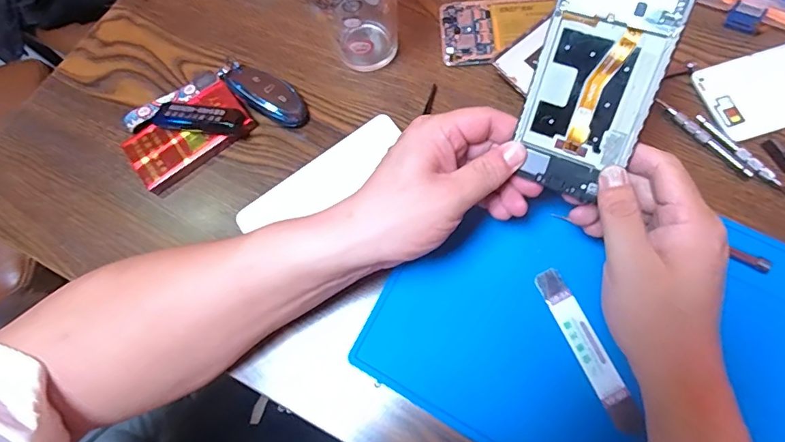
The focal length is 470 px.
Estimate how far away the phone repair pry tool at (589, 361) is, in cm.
33.3
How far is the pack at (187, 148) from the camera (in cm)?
40.9
